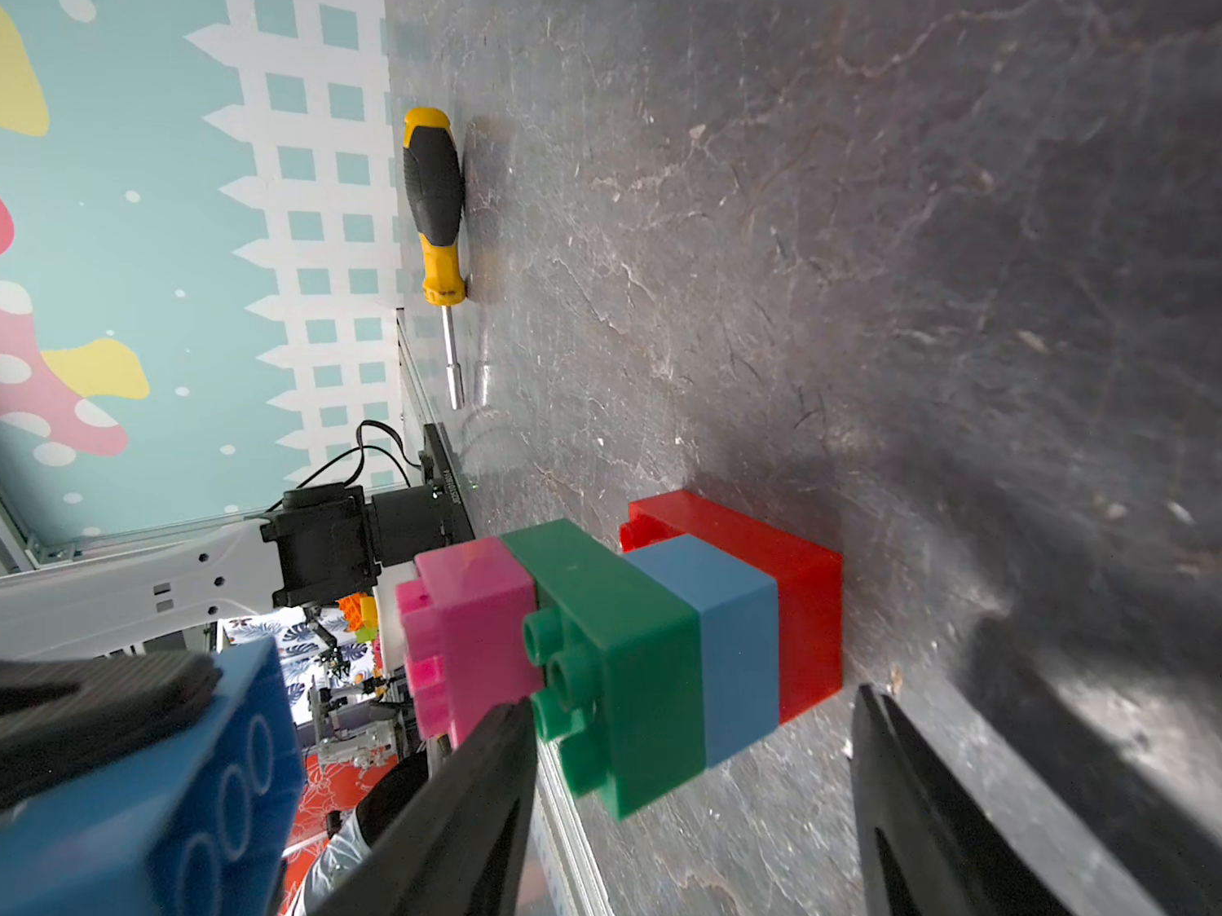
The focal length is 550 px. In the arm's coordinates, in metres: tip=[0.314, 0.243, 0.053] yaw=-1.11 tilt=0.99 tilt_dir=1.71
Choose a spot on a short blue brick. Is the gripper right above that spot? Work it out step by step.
Short blue brick: pixel (141, 856)
Going straight down, the gripper lands at: (701, 741)
Error right in the image ≈ -0.008 m
Error up in the image ≈ 0.013 m (as if seen from straight overhead; perspective puts the point's pixel below the landing spot)
Image right, in the arm's axes = (cos(yaw), sin(yaw)) = (cos(-1.11), sin(-1.11)) = (0.445, -0.896)
Image up, in the arm's axes = (-sin(yaw), cos(yaw)) = (0.896, 0.445)
Move = error right * image right + error up * image up = -0.008 * (0.445, -0.896) + 0.013 * (0.896, 0.445) = (0.008, 0.013) m
New position = tip + move = (0.314, 0.243) + (0.008, 0.013) = (0.322, 0.256) m
Length of the move = sqrt(0.008^2 + 0.013^2) = 0.015 m
Lined up (within 0.02 m)? 0.015 < 0.02, so yes
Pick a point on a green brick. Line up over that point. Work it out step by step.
Green brick: pixel (608, 631)
Going straight down, the gripper lands at: (701, 741)
Error right in the image ≈ -0.010 m
Error up in the image ≈ 0.020 m
Image right, in the arm's axes = (cos(yaw), sin(yaw)) = (cos(-1.11), sin(-1.11)) = (0.445, -0.896)
Image up, in the arm's axes = (-sin(yaw), cos(yaw)) = (0.896, 0.445)
Move = error right * image right + error up * image up = -0.010 * (0.445, -0.896) + 0.020 * (0.896, 0.445) = (0.013, 0.018) m
New position = tip + move = (0.314, 0.243) + (0.013, 0.018) = (0.327, 0.261) m
Length of the move = sqrt(0.013^2 + 0.018^2) = 0.022 m
Lined up already (within 0.02 m)? 0.022 >= 0.02, so no
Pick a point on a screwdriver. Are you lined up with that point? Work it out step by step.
Screwdriver: pixel (434, 183)
Going straight down, the gripper lands at: (701, 741)
Error right in the image ≈ -0.300 m
Error up in the image ≈ 0.142 m
Image right, in the arm's axes = (cos(yaw), sin(yaw)) = (cos(-1.11), sin(-1.11)) = (0.445, -0.896)
Image up, in the arm's axes = (-sin(yaw), cos(yaw)) = (0.896, 0.445)
Move = error right * image right + error up * image up = -0.300 * (0.445, -0.896) + 0.142 * (0.896, 0.445) = (-0.006, 0.332) m
New position = tip + move = (0.314, 0.243) + (-0.006, 0.332) = (0.308, 0.575) m
Length of the move = sqrt((-0.006)^2 + 0.332^2) = 0.332 m
Lined up (within 0.02 m)? 0.332 >= 0.02, so no
